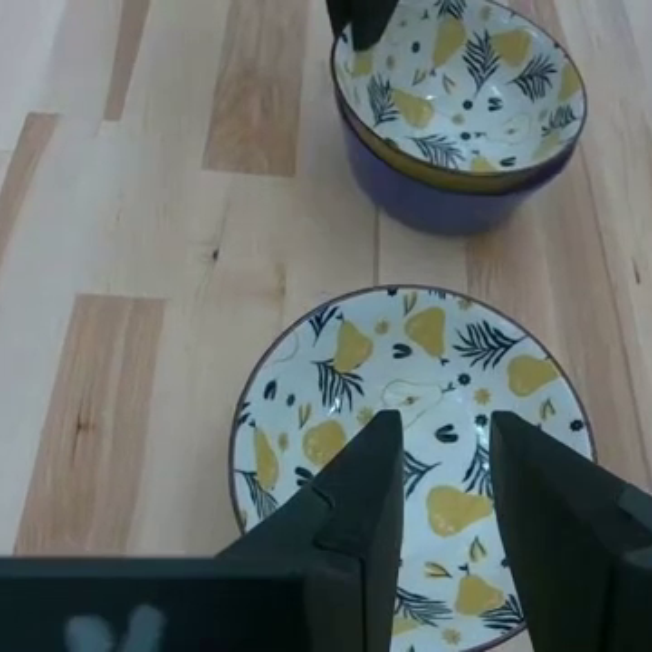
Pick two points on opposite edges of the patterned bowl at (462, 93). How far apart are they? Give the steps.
True span ≈ 11.2 cm
Opposite edges: (341, 96), (584, 96)
Apparent span = 584 - 341 = 243 px
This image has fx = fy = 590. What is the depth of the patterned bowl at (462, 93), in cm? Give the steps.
Depth = focal length · true span / apparent span = 590 · 11.2 / 243 = 27.2 cm
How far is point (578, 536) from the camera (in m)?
0.067
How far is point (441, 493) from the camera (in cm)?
23.1
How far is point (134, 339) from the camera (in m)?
0.251
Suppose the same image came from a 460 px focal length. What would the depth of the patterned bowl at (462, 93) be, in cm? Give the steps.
Depth = focal length · true span / apparent span = 460 · 11.2 / 243 = 21.2 cm
